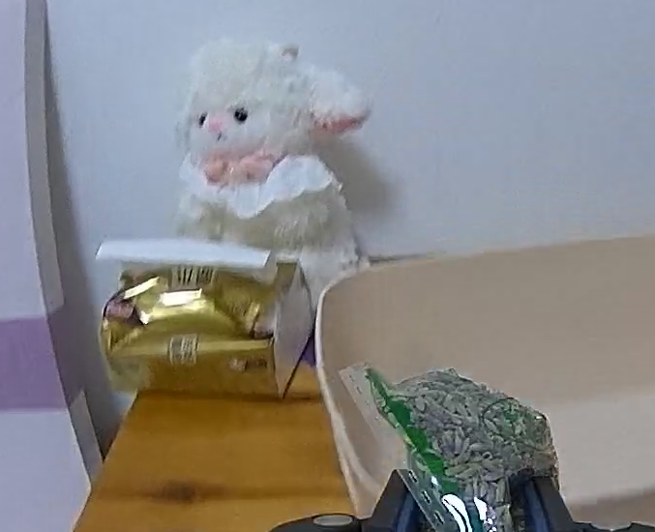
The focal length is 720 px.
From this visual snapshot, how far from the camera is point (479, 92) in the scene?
2.097 ft

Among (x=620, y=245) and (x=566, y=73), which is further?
(x=566, y=73)

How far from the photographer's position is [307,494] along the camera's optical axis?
401mm

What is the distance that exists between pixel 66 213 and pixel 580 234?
1.703 ft

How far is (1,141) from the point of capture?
608 mm

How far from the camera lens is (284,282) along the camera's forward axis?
51.7 centimetres

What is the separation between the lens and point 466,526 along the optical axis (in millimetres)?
125

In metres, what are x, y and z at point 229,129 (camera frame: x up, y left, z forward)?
(0.105, 0.078, 0.552)

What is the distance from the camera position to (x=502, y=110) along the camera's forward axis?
25.34 inches

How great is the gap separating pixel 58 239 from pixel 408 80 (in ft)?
1.267

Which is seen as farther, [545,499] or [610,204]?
[610,204]

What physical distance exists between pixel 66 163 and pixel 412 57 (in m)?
0.351

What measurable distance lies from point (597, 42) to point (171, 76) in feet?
1.288

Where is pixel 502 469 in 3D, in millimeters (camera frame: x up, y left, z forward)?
(-39, -33, 133)

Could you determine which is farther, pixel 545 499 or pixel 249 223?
pixel 249 223

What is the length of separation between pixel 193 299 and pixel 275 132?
0.146 m

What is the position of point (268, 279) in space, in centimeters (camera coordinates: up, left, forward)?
(-0.9, 4.2, 50.7)

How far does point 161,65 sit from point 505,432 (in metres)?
0.584

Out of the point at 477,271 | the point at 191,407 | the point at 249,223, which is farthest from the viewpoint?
the point at 249,223

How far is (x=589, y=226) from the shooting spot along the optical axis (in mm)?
680

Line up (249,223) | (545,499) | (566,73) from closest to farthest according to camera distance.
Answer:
(545,499), (249,223), (566,73)

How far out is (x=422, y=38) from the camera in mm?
624

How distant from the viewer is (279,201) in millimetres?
541
